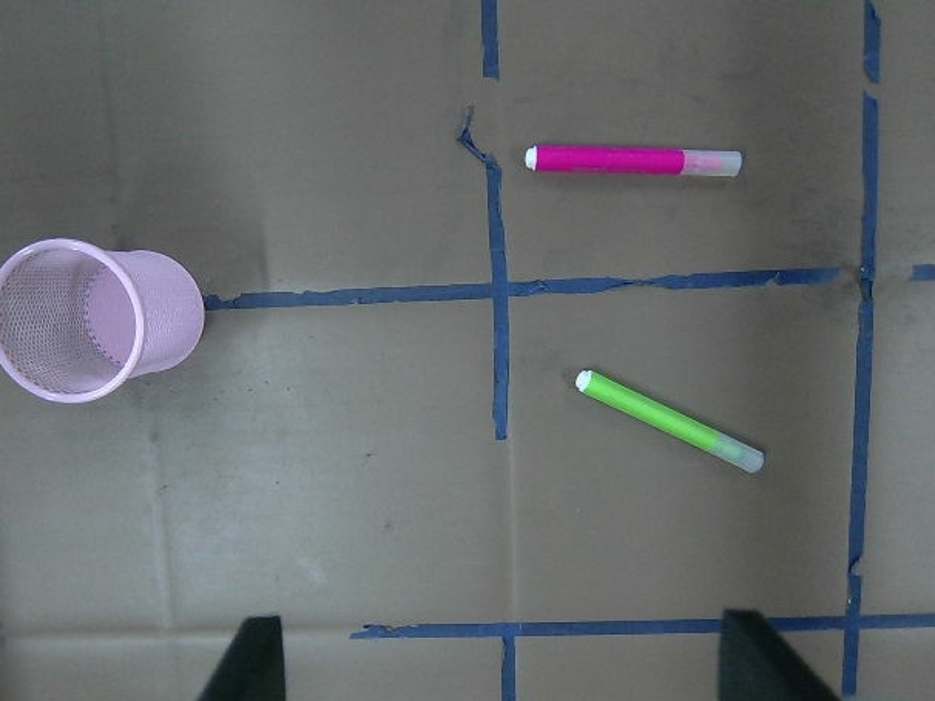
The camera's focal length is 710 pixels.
Shift the hand to face the pink pen @ (x=634, y=159): how much over and up or down? Reply in plain English. Answer: Slide 10.7 cm right and 16.3 cm up.
Where's the cup @ (x=94, y=320) relative to the claw, left or right? Reply in plain English. Answer: For the cup @ (x=94, y=320), it's left.
What's the approach distance from the fingertips to the pink pen @ (x=634, y=159)? Reply in plain English. Answer: Close to 30.4 cm.
Give me the depth of the cup @ (x=94, y=320). Reply in plain English. Answer: About 48.0 cm from the camera.
How much up-down offset separates the cup @ (x=94, y=320) from the TCP's approach line in the tool frame? Reply in plain English. Answer: Go 6.2 cm up.
